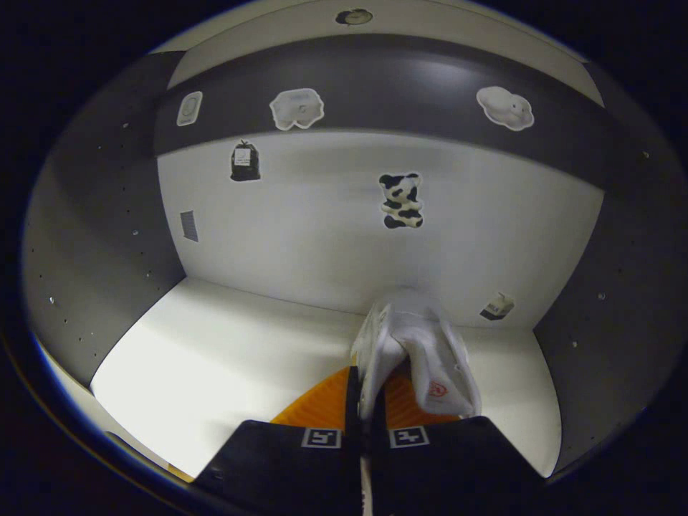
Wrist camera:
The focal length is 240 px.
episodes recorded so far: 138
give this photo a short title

gripper holding a white item

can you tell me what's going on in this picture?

a gripper with orange fingers is holding a white, bag-like item in front of a pale wall with stickers on it, including a panda.

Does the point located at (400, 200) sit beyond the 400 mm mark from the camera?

no

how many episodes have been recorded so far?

138 episodes have been recorded so far.

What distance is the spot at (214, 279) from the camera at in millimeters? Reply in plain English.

It's roughly 275 mm from the lens.

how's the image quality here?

it's a bit soft and grainy, with strong fisheye distortion and dark corners.

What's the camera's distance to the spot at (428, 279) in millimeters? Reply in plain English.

It's roughly 198 mm from the lens.

